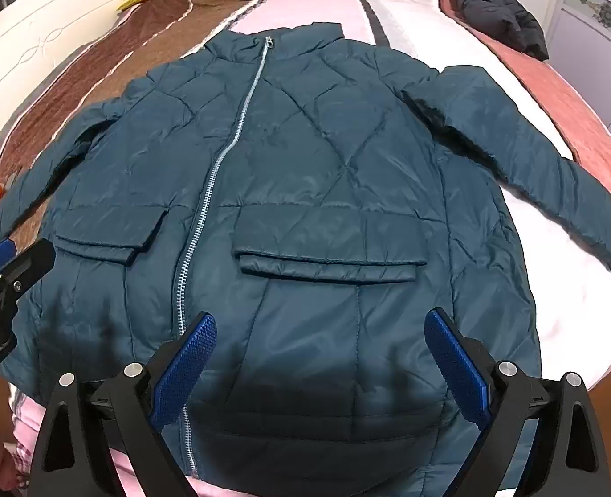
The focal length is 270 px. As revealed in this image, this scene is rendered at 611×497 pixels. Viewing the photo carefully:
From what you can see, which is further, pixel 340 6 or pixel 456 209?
pixel 340 6

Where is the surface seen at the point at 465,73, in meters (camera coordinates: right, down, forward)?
(0.208, -0.231, 0.260)

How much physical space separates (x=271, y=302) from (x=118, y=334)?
125mm

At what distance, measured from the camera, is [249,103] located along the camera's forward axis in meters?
0.299

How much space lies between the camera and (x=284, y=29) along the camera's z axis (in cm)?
39.4

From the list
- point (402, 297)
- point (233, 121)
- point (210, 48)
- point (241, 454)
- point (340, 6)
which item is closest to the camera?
point (241, 454)

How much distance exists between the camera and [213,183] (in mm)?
222

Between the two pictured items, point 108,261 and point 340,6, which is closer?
point 108,261

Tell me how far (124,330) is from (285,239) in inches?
5.68

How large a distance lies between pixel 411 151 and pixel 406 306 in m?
0.154

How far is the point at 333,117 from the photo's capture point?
0.880ft

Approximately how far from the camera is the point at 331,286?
18.5cm

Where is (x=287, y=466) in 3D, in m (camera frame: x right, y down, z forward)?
(-0.014, 0.135, 0.129)

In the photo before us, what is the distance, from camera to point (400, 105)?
280 mm

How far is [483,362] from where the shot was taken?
68 millimetres

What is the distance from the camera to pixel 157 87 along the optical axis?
331mm

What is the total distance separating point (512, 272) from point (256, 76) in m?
0.388
